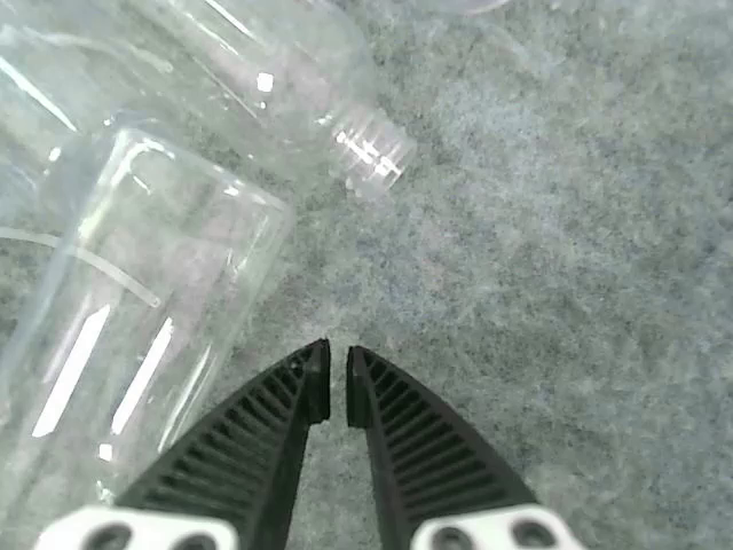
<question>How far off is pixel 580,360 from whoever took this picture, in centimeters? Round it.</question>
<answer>14 centimeters</answer>
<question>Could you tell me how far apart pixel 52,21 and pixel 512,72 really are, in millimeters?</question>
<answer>136 millimeters</answer>
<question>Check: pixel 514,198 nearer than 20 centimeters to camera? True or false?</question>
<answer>True</answer>
